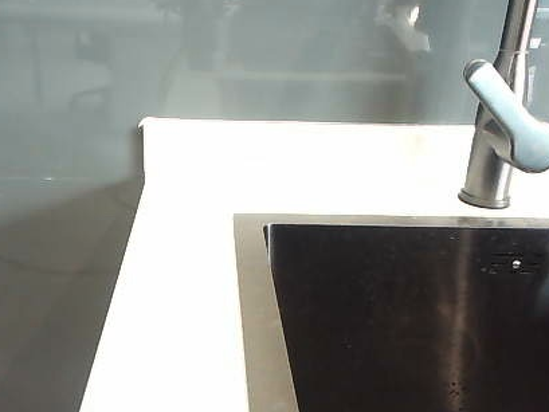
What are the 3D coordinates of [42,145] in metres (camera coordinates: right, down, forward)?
(-0.238, -0.062, 0.612)

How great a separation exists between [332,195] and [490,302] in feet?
0.559

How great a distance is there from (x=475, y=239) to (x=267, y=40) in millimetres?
270

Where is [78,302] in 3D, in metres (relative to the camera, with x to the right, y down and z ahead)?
(-0.222, 0.110, 0.680)

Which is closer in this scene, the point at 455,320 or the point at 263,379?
the point at 263,379

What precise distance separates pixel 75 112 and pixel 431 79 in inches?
14.28

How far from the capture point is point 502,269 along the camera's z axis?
0.540 m

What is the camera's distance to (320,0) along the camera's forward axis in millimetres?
592

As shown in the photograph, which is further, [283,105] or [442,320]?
[283,105]

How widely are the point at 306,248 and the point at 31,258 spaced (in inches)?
12.83

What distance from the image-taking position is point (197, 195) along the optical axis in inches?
22.61

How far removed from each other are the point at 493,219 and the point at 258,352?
29.8 centimetres

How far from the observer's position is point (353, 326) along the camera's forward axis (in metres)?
0.542

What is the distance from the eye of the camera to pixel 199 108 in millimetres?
619

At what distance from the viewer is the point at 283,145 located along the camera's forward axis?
2.078 feet

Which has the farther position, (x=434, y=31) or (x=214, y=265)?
(x=434, y=31)

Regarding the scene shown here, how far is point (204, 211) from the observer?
0.534 meters

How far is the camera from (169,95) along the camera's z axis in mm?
610

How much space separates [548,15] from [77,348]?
0.617 meters

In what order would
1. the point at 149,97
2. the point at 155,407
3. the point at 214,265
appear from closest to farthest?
1. the point at 155,407
2. the point at 214,265
3. the point at 149,97

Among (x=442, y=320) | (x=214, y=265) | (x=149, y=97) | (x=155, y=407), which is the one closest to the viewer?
(x=155, y=407)

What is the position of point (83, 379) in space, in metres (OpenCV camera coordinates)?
(-0.227, 0.207, 0.717)

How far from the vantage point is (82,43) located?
22.87 inches
